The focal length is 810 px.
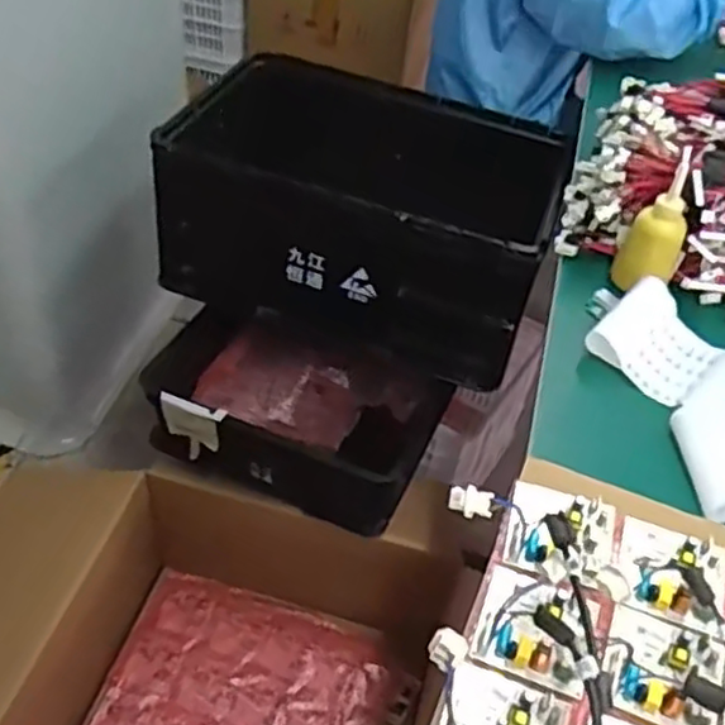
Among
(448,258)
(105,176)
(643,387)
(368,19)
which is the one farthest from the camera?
(368,19)

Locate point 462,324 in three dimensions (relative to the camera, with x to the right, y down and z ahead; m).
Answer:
(0.152, -0.057, 1.239)

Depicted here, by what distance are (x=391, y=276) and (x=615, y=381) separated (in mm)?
434

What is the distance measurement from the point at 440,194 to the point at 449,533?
0.612 meters

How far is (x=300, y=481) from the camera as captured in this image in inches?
48.09

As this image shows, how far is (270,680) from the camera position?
4.311 ft

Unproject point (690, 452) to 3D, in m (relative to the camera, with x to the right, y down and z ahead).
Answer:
(0.312, 0.086, 0.777)

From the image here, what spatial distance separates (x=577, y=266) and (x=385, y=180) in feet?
1.915

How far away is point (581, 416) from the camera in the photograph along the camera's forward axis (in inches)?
34.29

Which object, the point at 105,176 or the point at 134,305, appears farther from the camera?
the point at 134,305

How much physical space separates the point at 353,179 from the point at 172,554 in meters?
0.778

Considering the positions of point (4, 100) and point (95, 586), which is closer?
point (95, 586)

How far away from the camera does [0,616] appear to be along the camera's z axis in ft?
4.333

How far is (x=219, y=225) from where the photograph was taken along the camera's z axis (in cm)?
124.1

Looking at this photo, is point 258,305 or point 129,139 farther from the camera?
point 129,139

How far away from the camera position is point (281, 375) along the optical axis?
4.527 ft

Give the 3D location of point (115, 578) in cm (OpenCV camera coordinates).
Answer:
(-38.1, 33.4, 124.4)

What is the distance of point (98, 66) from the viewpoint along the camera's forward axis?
1521 millimetres

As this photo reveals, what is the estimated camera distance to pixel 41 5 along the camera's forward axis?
137.2 centimetres

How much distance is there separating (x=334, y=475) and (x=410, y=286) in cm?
30.2

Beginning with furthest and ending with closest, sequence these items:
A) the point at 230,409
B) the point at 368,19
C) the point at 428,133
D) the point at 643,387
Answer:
the point at 368,19
the point at 428,133
the point at 230,409
the point at 643,387

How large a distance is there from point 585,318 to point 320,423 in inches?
23.55

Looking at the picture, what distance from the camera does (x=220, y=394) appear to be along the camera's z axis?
52.58 inches
